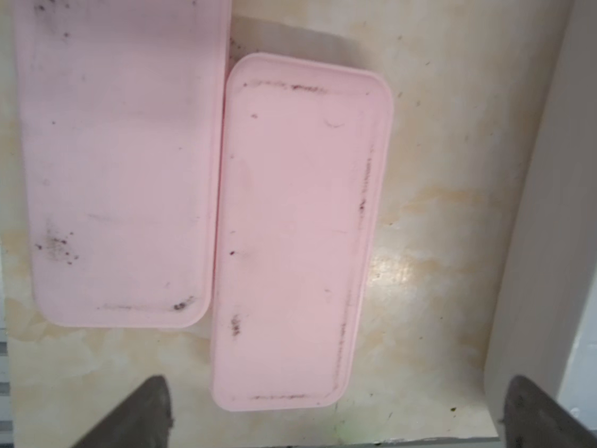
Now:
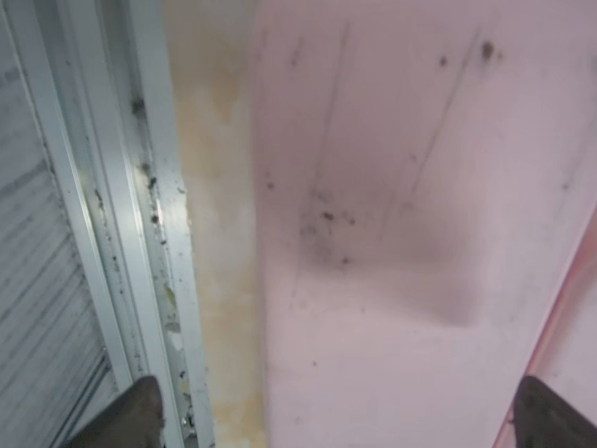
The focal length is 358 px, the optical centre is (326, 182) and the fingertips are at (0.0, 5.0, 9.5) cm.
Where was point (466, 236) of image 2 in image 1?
[141, 27]
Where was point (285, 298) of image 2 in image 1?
[28, 60]
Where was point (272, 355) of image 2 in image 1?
[22, 111]
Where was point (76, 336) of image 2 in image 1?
out of view
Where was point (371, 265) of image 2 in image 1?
[84, 39]
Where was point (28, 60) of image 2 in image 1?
out of view
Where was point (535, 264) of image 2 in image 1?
[191, 56]
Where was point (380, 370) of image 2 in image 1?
[104, 133]
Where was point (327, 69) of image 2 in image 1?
out of view
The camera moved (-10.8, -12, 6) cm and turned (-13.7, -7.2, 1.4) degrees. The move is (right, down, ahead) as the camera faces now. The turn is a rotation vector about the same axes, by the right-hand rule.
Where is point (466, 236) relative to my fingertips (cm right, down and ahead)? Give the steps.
In image 1: (141, 27)
Lens distortion: small
Without the rotation = (141, 27) rotated by (13.7, 7.2, -1.4) degrees = (168, -70)
Parallax in y = -70 - 236 = -306 px
Pixels from centre = -70 - 182 = -252 px
Depth = (focal length × move down - pixels from centre × move ahead) / parallax = (358 × (-12) - (-252) × 6) / (-306) = (-4296 - (-1512)) / (-306) = -2784 / (-306) = 9.1 cm
Right of the camera = (x - centre x) × depth / focal length = (466 - 326) × 9.1 / 358 = 3.6 cm
Down from the camera = (y - centre y) × depth / focal length = (236 - 182) × 9.1 / 358 = 1.4 cm
From the fingertips = (right, down, depth) - fingertips = (3.6, 1.4, 9.1) - (0.0, 5.0, 9.5) = (3.6, -3.6, -0.4) cm
Between the fingers? no
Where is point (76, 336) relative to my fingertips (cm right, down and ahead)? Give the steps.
In image 1: out of view, so can't triangulate
Depth by eye ≈ 18.5 cm
Right of the camera ≈ -13.0 cm
Down from the camera ≈ 7.4 cm
From the fingertips = (right, down, depth) - fingertips = (-13.0, 7.4, 18.5) - (0.0, 5.0, 9.5) = (-13.0, 2.4, 9.0) cm
Between the fingers? no
